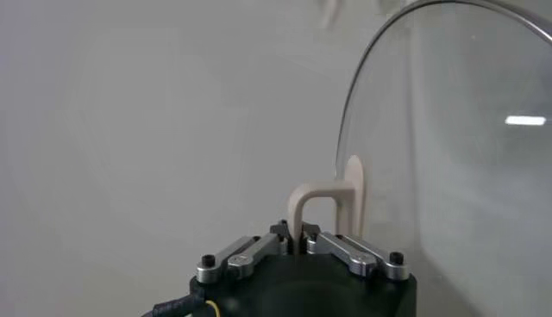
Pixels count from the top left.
Of the two, pixel [332, 77] and pixel [127, 275], which is closest to the camera? Answer: pixel [332, 77]
From this vantage point, how far off is pixel [367, 27]? Give it in centimetres. Answer: approx. 54.0 centimeters
how far away is pixel [432, 171] from the camera in this shot
Give it in centimetres. Answer: approx. 49.5 centimeters
quick q: pixel [207, 230] under 80 centimeters from the cam? True or false? Answer: true
What depth does the camera see pixel [188, 235] at? Give it in centimetres. Answer: approx. 61.8 centimeters
Could you tell me how far apart pixel [207, 230] and pixel [188, 235] really are? Give it in centimetres. Answer: approx. 4.5 centimeters
does pixel [537, 190] exceed 60 centimeters in distance from the camera
True or false? Answer: false
